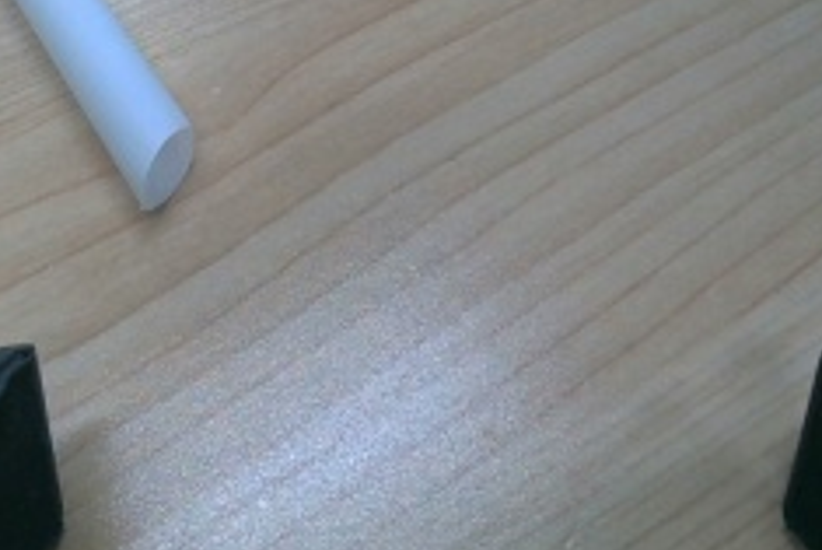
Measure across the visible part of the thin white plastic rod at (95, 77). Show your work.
Actual size ≈ 1.2 cm
Opposite edges: (70, 94), (139, 51)
Size in the image = √((139 - 70)² + (94 - 51)²) = 81 px
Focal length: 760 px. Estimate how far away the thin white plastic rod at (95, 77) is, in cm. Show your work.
Depth = focal length · actual size / size in the image = 760 · 1.2 / 81 = 11.3 cm
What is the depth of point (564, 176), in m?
0.12
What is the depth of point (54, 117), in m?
0.12
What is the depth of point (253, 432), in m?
0.10
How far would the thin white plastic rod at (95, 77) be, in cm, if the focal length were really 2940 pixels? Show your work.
Depth = focal length · actual size / size in the image = 2940 · 1.2 / 81 = 43.6 cm
